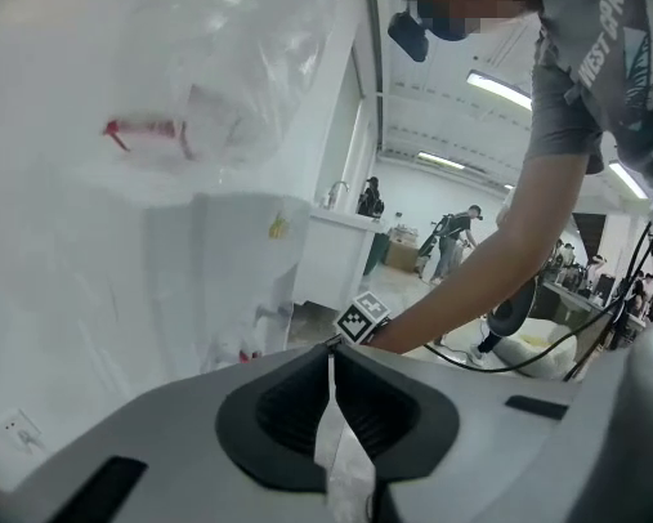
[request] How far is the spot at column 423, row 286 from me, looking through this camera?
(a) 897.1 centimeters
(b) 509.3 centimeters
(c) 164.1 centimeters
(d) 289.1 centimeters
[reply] d
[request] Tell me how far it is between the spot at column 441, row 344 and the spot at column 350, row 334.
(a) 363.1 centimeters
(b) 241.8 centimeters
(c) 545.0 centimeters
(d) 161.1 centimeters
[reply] d
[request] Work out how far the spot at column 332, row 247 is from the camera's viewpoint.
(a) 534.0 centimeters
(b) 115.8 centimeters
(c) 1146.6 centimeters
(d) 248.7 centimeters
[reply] b
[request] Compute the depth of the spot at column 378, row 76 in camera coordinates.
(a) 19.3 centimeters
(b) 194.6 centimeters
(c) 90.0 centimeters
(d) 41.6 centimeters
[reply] b
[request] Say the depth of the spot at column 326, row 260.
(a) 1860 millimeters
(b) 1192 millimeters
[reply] b
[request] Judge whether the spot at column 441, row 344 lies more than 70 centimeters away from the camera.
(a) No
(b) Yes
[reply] b
